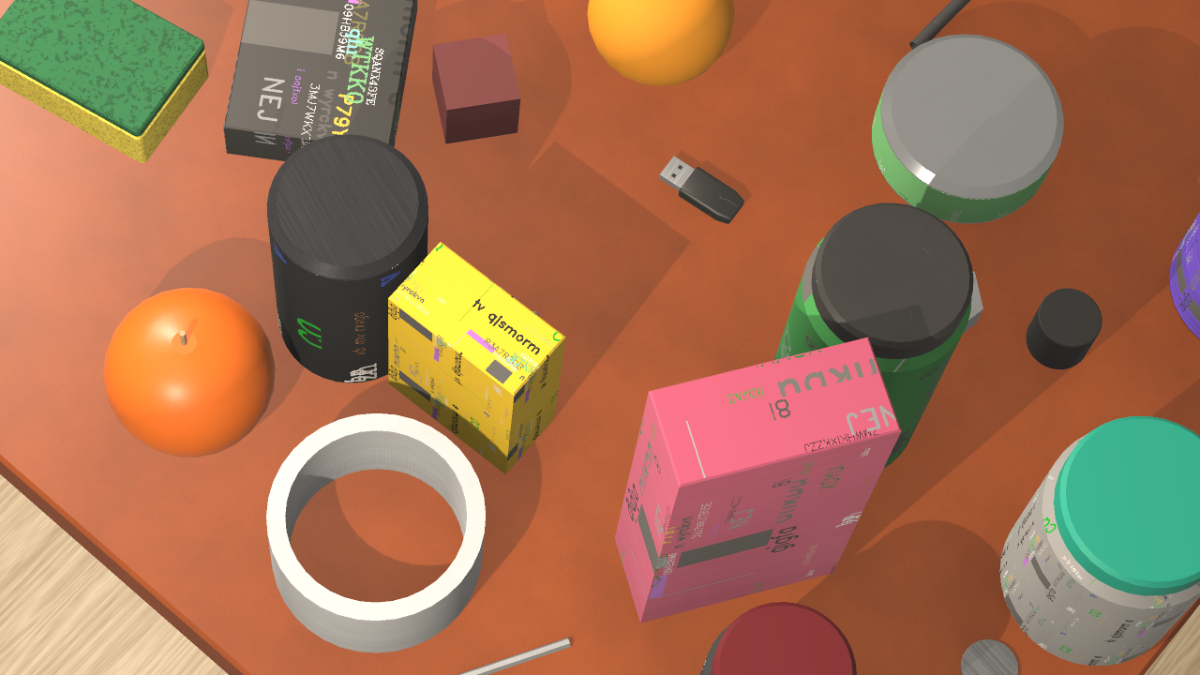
The cylinder at (1063, 328) — depth in cm? Just the number.
=> 121.3
What distance separates the can at (343, 250) from the cylinder at (1063, 328) in cm? Just the number.
=> 33.3
How far does the camera sit from pixel (190, 131) in cm? Just the number.
=> 125.1
Looking at this photo, what's the depth of the can at (343, 250) in cm? Just the number.
=> 110.0
